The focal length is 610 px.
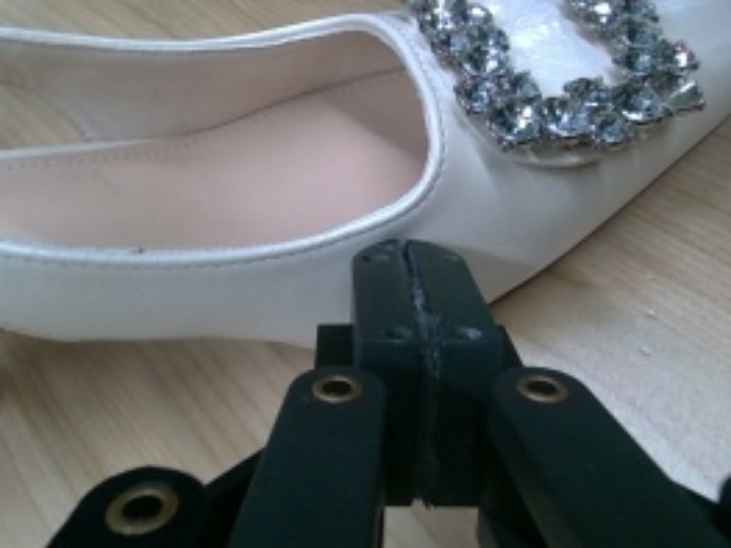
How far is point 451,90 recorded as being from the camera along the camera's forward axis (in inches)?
3.64

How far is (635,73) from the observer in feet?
0.36

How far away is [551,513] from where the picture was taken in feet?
0.18

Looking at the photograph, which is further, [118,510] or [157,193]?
[157,193]

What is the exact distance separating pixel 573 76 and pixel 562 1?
0.02 m

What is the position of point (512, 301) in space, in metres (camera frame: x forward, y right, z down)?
(0.130, 0.031, 0.006)

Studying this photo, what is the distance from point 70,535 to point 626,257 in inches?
4.43

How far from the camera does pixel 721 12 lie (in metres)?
0.12

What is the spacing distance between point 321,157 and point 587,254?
0.06 metres

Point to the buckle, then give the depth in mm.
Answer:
(554, 45), 112 mm

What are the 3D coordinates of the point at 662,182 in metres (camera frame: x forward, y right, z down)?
(0.132, 0.065, -0.020)

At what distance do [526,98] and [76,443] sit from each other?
128mm

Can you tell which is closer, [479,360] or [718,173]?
[479,360]

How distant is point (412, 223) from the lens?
0.09m

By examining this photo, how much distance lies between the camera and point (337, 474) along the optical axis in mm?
57

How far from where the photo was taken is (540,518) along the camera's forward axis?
0.06m

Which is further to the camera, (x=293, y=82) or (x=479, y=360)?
(x=293, y=82)

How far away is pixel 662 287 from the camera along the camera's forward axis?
122 millimetres
